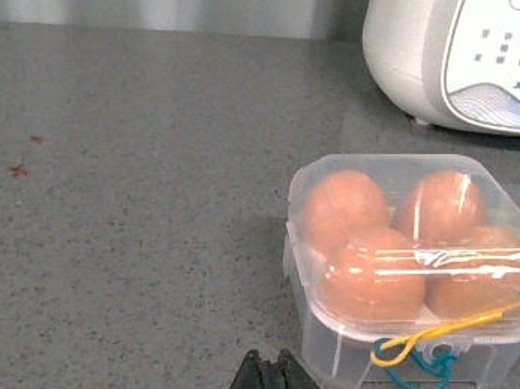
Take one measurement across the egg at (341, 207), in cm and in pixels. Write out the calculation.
Physical span ≈ 3.9 cm
Endpoints: (300, 227), (380, 190)
Span in pixels = sqrt((380 - 300)^2 + (227 - 190)^2) = 88 px
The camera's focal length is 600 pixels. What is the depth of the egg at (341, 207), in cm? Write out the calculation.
Distance from the camera = focal length * physical span / span in pixels = 600 * 3.9 / 88 = 26.6 cm
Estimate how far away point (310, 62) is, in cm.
62.7
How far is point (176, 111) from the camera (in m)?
0.490
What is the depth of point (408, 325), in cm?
22.7
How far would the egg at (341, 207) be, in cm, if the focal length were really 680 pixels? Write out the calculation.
Distance from the camera = focal length * physical span / span in pixels = 680 * 3.9 / 88 = 30.1 cm
